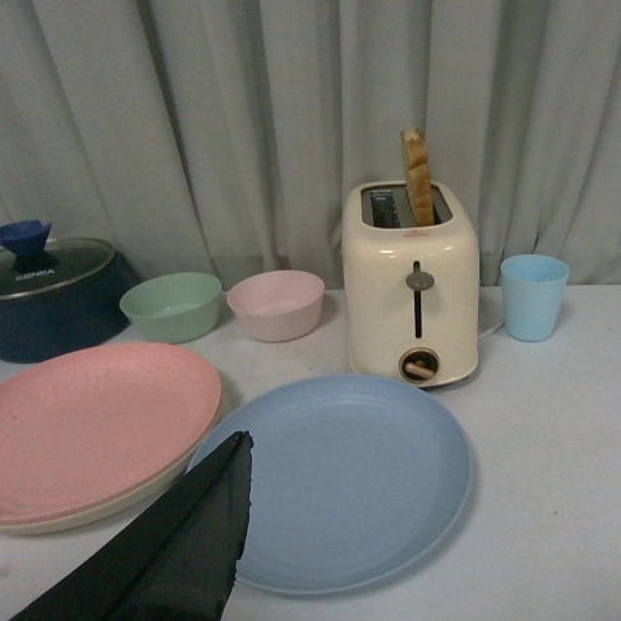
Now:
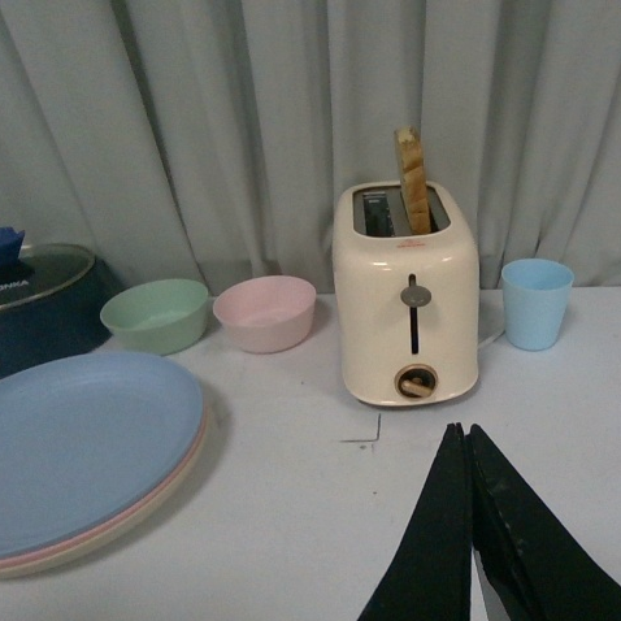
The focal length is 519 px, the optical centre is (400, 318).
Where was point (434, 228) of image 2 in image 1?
[437, 220]
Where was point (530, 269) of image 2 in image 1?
[529, 263]
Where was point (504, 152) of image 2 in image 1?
[504, 154]
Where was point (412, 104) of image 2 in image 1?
[417, 107]
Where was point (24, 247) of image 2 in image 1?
[49, 240]
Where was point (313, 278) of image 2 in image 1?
[322, 273]
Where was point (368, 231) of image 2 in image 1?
[375, 224]
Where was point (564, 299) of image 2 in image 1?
[561, 292]
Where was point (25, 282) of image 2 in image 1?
[51, 271]
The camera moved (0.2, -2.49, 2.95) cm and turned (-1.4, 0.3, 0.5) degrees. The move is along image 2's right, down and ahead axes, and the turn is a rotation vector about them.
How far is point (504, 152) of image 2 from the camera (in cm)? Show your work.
Match in image 1: (504, 154)
Lens distortion: small
With the camera's turn undone = (504, 154) rotated by (1.4, -0.3, -0.5) degrees = (501, 139)
Parallax in y = 139 - 152 = -13 px
Pixels from centre = 139 - 318 = -179 px
Depth = (focal length * move down - pixels from centre * move ahead) / parallax = (519 * (-2.49) - (-179) * 2.95) / (-13) = (-1292.31 - (-528.05)) / (-13) = -764.26 / (-13) = 58.8 cm
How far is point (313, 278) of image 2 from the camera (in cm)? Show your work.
Match in image 1: (322, 273)
Lens distortion: small
With the camera's turn undone = (322, 273) rotated by (1.4, -0.3, -0.5) degrees = (319, 261)
Parallax in y = 261 - 278 = -17 px
Pixels from centre = 261 - 318 = -57 px
Depth = (focal length * move down - pixels from centre * move ahead) / parallax = (519 * (-2.49) - (-57) * 2.95) / (-17) = (-1292.31 - (-168.15)) / (-17) = -1124.16 / (-17) = 66.1 cm
